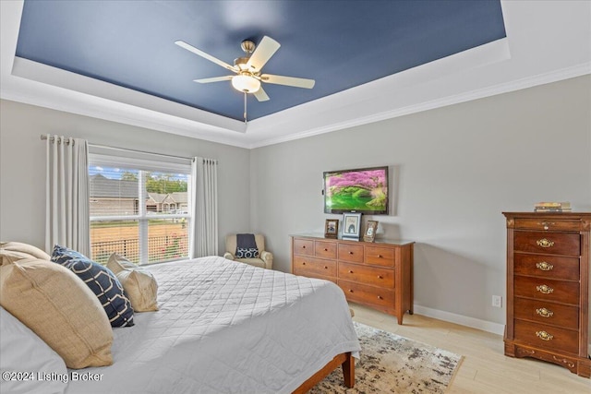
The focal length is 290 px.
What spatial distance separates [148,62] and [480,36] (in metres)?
2.90

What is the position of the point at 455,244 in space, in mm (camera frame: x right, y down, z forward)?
(1769, 520, 3256)

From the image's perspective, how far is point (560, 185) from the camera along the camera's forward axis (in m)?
2.68

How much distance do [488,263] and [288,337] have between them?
2442mm

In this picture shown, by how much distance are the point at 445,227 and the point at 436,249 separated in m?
0.28

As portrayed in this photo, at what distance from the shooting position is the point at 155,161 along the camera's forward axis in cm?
418

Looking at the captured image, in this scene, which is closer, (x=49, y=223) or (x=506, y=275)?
(x=506, y=275)

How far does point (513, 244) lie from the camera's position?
250cm

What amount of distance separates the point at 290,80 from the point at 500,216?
246cm

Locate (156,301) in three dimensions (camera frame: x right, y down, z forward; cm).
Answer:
(-86, 65, 182)

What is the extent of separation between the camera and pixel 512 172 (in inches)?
115

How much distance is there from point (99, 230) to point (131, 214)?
436 millimetres

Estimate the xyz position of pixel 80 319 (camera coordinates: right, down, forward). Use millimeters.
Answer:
(-860, 492, 1181)

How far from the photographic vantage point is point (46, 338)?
1.12 metres

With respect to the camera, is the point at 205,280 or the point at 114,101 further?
the point at 114,101

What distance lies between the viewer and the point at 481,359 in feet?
8.19

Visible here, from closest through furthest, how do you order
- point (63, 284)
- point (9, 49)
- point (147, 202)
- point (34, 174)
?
point (63, 284) < point (9, 49) < point (34, 174) < point (147, 202)

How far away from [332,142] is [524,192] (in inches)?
93.4

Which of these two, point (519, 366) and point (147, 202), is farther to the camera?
point (147, 202)

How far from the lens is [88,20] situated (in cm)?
216

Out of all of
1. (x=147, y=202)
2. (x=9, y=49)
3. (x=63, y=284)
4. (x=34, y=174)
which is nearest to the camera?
(x=63, y=284)

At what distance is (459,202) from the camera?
324 centimetres

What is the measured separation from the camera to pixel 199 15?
83.7 inches
